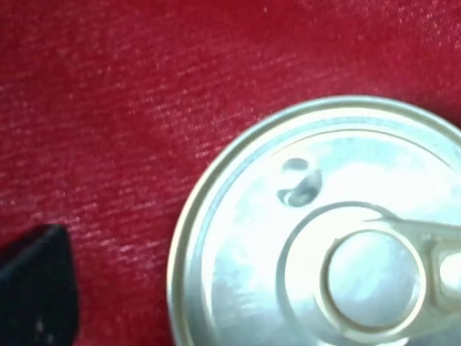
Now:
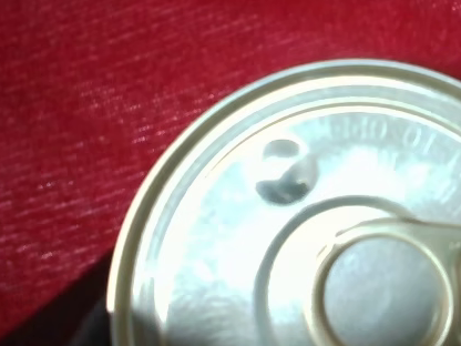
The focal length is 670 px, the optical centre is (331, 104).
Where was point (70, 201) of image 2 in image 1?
[145, 203]
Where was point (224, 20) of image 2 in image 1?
[269, 56]
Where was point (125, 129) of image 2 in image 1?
[189, 145]
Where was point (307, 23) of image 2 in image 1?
[337, 59]
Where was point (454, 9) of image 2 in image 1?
[456, 47]
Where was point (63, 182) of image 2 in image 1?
[139, 188]
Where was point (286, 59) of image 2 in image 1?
[320, 87]
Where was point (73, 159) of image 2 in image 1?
[148, 169]
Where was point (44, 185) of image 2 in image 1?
[124, 191]
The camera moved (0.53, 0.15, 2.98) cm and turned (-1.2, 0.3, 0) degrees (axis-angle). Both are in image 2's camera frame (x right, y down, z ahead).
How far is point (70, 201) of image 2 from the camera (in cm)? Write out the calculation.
Same point in image 1: (145, 203)
Lens distortion: small
With the camera's turn undone = (145, 203) rotated by (1.2, -0.3, 0) degrees = (142, 189)
Parallax in x = 142 − 70 = 72 px
Pixels from centre = 142 − 331 = -189 px
Depth = (focal length × move right − pixels from centre × move ahead) ÷ parallax = (670 × 0.53 − (-189) × 2.98) ÷ 72 = (355.1 − (-563.22)) ÷ 72 = 918.32 ÷ 72 = 12.8 cm
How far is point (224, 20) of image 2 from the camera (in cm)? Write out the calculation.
Same point in image 1: (269, 56)
Lens distortion: small
With the camera's turn undone = (269, 56) rotated by (1.2, -0.3, 0) degrees = (265, 42)
Parallax in x = 265 − 224 = 41 px
Pixels from centre = 265 − 331 = -66 px
Depth = (focal length × move right − pixels from centre × move ahead) ÷ parallax = (670 × 0.53 − (-66) × 2.98) ÷ 41 = (355.1 − (-196.68)) ÷ 41 = 551.78 ÷ 41 = 13.5 cm
